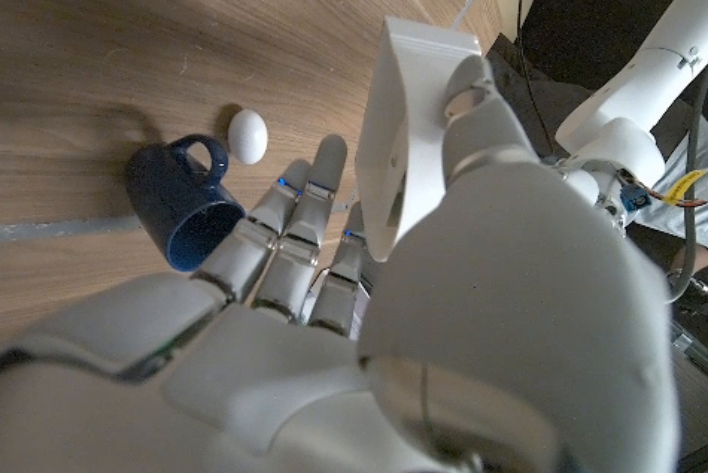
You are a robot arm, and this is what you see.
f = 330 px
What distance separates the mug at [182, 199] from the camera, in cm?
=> The camera is 29.6 cm from the mug at [182, 199].
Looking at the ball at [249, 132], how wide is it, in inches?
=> Around 1.7 in across.
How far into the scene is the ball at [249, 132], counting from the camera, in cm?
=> Roughly 37.8 cm.
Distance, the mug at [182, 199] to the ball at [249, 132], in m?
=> ~0.121 m
